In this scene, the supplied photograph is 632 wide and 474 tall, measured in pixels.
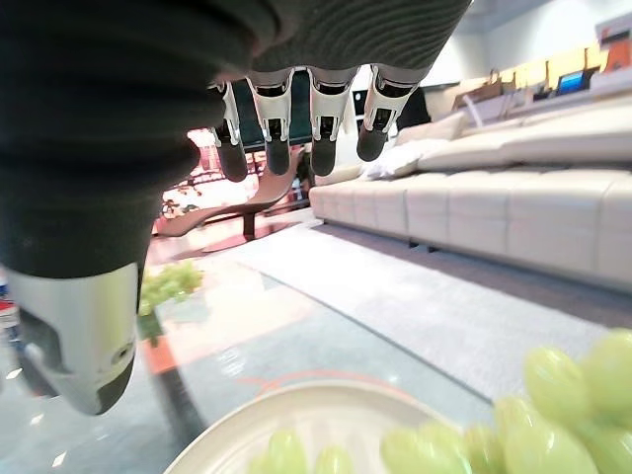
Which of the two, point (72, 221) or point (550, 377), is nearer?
point (72, 221)

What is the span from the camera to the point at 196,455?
0.611ft

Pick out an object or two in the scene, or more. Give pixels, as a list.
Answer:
- pale sofa (493, 212)

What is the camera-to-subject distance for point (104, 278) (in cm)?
6.8

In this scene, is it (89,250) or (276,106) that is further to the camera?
(276,106)

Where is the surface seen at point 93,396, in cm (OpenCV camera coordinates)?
(-6.0, 4.1, 9.0)

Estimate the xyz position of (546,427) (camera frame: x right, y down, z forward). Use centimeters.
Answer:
(10.7, 7.7, 13.8)

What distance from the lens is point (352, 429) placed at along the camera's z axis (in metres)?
0.20

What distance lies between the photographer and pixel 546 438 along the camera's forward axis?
13.4cm

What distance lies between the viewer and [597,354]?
142mm

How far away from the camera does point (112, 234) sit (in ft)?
0.20

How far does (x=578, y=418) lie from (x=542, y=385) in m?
0.02

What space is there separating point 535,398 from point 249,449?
159 mm

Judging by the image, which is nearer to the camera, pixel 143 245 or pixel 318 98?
pixel 143 245

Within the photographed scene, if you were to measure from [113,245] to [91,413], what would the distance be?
77 mm

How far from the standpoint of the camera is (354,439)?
19.2 centimetres

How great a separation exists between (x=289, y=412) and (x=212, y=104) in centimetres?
20.3

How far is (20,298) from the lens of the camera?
0.07 metres
